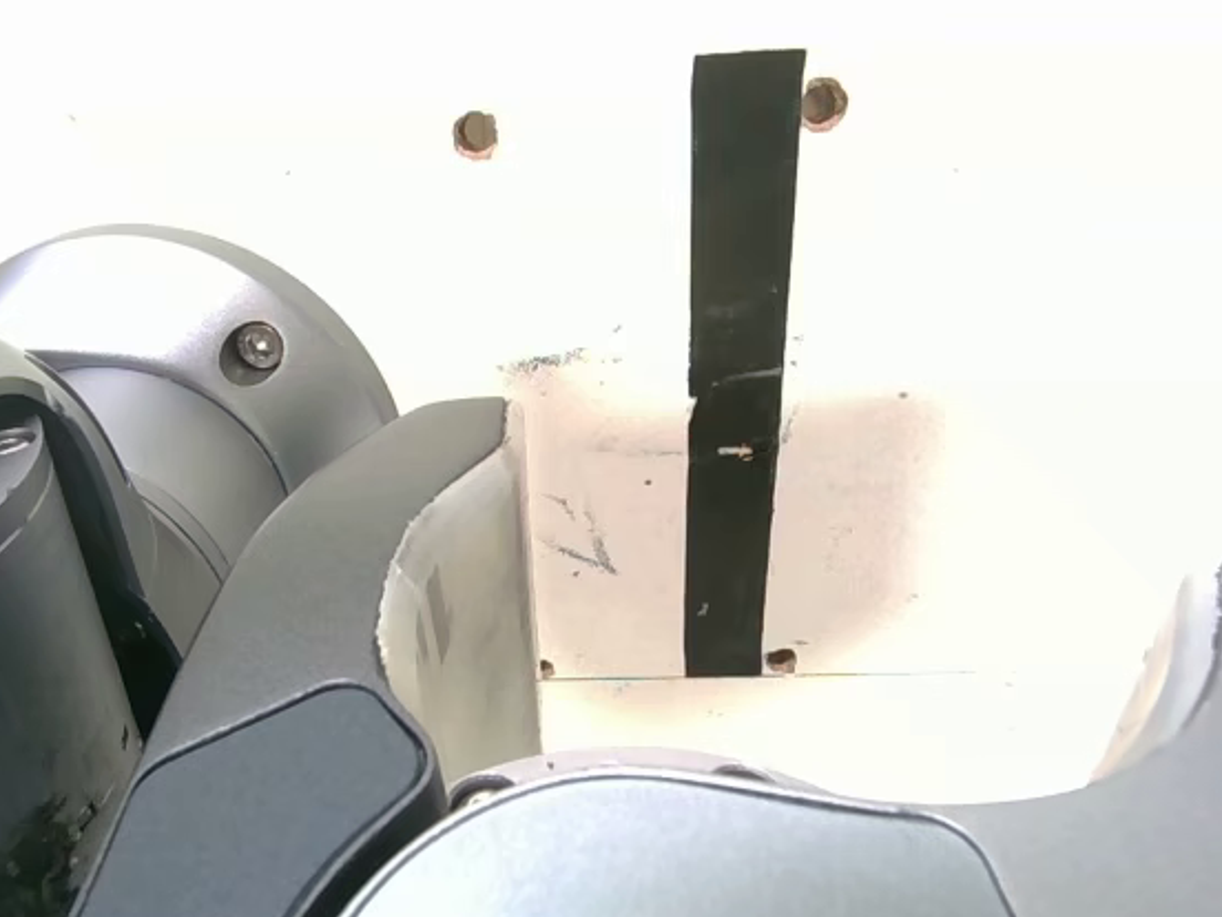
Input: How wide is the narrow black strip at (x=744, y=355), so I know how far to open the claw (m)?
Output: 0.020 meters.
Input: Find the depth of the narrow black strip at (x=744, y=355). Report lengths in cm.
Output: 18.4 centimeters.
